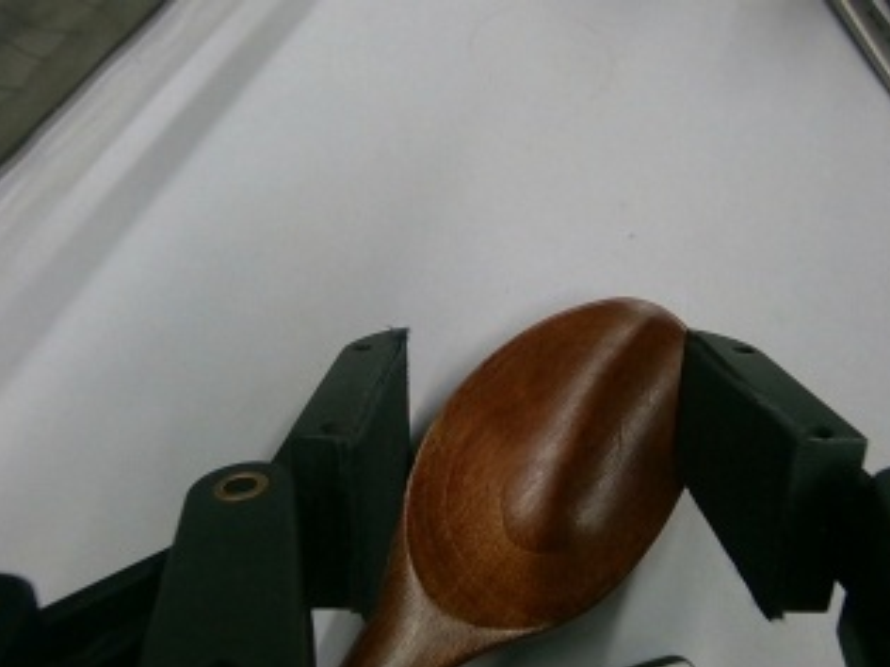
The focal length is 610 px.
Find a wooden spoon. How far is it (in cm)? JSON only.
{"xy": [549, 467], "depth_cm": 8.9}
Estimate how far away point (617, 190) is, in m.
0.147
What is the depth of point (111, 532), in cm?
10.2
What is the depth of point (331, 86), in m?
0.152
